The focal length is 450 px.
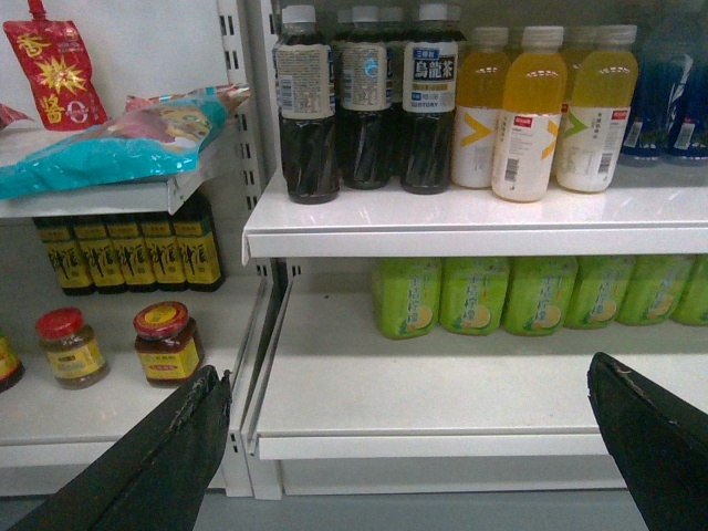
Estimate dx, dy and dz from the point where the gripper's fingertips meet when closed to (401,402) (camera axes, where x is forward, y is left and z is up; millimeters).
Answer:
(522, -49, -156)

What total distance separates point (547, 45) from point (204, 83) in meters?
0.539

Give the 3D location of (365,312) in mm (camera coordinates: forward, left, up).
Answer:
(806, -10, -68)

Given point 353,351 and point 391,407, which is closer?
point 391,407

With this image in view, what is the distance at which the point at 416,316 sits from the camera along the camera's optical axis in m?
0.712

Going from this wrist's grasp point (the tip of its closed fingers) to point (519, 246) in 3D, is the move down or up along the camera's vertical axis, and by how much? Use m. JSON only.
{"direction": "up", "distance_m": 0.055}

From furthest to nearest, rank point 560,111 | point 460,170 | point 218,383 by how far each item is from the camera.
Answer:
point 460,170 > point 560,111 > point 218,383

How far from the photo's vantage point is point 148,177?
0.449 meters

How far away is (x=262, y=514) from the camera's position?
0.680 metres

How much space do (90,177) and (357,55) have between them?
0.317 m

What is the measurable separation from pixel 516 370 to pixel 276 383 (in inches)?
14.21

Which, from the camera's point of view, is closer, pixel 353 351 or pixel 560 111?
pixel 560 111

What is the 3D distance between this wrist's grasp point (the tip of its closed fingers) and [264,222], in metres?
0.431

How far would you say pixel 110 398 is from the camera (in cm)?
63.2

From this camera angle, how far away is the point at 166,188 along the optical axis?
45.4 centimetres

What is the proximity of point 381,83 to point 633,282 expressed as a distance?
0.517 m

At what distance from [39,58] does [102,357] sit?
456 mm

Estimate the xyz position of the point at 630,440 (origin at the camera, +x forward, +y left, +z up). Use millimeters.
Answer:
(87, -53, -33)

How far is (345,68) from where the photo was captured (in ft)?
1.733

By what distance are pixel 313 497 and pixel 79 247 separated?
0.613 metres

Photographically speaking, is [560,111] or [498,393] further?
[498,393]

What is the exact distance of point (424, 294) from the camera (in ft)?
2.283

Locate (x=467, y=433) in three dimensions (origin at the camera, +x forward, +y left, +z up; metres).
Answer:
(0.583, -0.141, -0.209)

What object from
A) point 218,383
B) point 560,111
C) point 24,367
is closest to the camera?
point 218,383

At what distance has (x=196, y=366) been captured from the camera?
2.184ft

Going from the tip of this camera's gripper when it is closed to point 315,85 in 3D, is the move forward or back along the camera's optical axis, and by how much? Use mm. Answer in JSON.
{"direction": "forward", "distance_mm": 388}

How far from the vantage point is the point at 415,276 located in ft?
2.211
